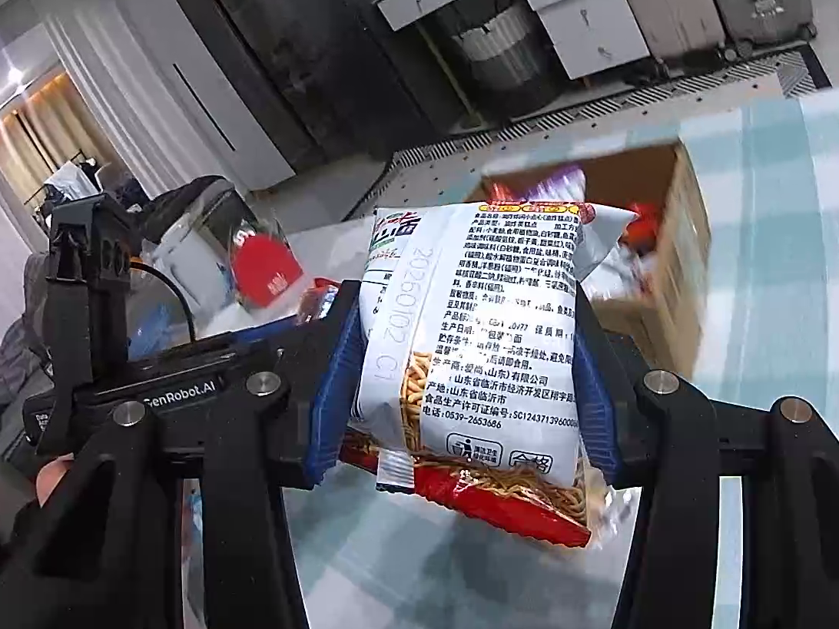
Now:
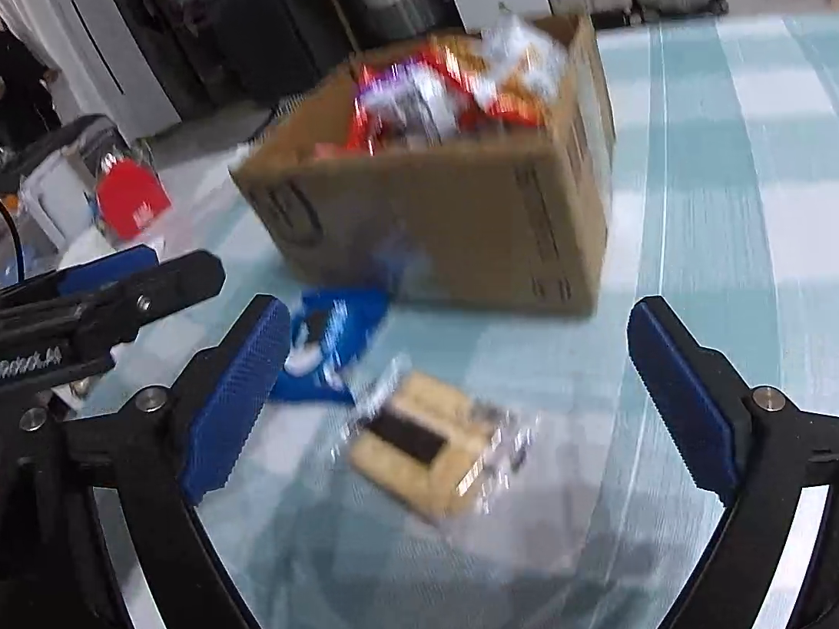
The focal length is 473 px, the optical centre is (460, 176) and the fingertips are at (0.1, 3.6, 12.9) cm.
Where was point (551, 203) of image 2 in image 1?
[653, 339]
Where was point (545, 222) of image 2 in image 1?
[649, 346]
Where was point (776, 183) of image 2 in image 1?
out of view
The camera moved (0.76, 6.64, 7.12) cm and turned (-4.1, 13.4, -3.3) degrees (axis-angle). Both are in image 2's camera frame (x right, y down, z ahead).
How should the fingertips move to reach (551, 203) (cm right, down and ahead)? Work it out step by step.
Same point in image 1: (653, 339)
Lens distortion: too large to triangulate
Estimated depth: about 20.4 cm
Right of the camera = (x - centre x) * depth / focal length = (551 - 460) * 20.4 / 473 = 3.9 cm
Down from the camera = (y - centre y) * depth / focal length = (203 - 176) * 20.4 / 473 = 1.2 cm
Offset = (right, down, depth) - fingertips = (3.9, 1.2, 20.4) - (0.1, 3.6, 12.9) = (3.8, -2.4, 7.5) cm
Is that point where the fingertips would close? no
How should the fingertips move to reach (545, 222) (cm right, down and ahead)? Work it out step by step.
Same point in image 1: (649, 346)
Lens distortion: too large to triangulate
Estimated depth: about 21.2 cm
Right of the camera = (x - centre x) * depth / focal length = (545 - 460) * 21.2 / 473 = 3.8 cm
Down from the camera = (y - centre y) * depth / focal length = (222 - 176) * 21.2 / 473 = 2.1 cm
Offset = (right, down, depth) - fingertips = (3.8, 2.1, 21.2) - (0.1, 3.6, 12.9) = (3.7, -1.5, 8.3) cm
Is that point where the fingertips would close? no
